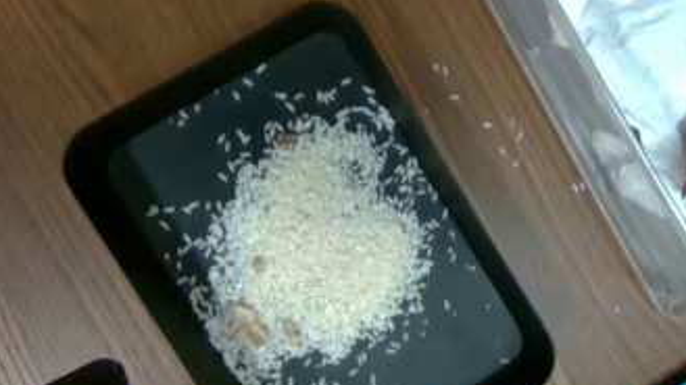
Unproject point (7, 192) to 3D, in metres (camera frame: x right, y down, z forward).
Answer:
(-0.196, -0.001, 0.442)

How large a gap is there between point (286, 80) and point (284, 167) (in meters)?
0.06

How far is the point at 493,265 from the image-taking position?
1.435 feet

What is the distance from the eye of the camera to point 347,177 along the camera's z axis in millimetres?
436

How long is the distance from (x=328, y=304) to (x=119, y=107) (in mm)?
175

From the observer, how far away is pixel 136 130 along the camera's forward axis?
43.7cm

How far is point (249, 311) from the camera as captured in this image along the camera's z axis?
43.8 cm

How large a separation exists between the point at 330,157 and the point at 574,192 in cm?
16.3

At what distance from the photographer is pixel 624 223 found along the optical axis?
1.412 ft

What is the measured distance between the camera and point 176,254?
17.31 inches

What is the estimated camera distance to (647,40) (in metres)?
0.40

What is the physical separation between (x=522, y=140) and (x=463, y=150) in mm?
40

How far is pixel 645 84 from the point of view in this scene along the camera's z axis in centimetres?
40.3

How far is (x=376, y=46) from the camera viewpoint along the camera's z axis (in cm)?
43.8

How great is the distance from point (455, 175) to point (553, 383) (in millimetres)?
154

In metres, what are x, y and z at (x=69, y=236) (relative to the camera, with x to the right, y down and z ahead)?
(-0.160, 0.025, 0.441)

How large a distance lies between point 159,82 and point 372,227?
0.16m

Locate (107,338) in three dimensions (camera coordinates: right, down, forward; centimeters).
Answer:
(-13.8, 8.7, 44.1)
